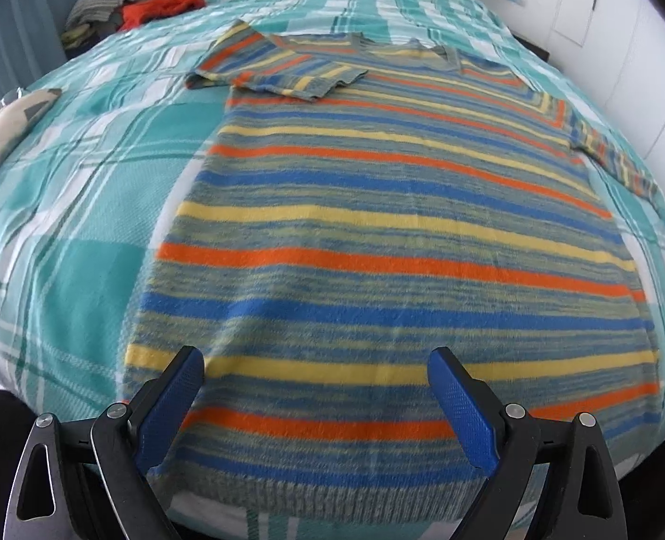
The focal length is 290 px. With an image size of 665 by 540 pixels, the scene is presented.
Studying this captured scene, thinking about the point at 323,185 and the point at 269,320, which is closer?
the point at 269,320

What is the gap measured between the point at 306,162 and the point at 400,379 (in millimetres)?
132

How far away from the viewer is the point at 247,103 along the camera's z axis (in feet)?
0.69

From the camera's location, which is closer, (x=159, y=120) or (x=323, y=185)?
(x=323, y=185)

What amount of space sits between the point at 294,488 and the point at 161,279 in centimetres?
11.3

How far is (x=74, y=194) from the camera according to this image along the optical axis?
155 mm

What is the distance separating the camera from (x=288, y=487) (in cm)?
8.9

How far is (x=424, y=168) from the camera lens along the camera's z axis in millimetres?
174

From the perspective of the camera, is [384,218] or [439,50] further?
[439,50]

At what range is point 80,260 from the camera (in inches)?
5.01

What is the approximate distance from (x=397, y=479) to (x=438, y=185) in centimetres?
15.8

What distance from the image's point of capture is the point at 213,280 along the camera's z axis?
0.421ft

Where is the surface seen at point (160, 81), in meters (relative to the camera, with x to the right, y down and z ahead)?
(-0.201, -0.226, 0.248)

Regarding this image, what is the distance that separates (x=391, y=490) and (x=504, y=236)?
145 mm

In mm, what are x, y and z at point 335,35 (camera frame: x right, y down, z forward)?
(11, -334, 317)

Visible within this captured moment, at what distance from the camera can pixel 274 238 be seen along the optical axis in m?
0.14

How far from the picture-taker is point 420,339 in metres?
0.12
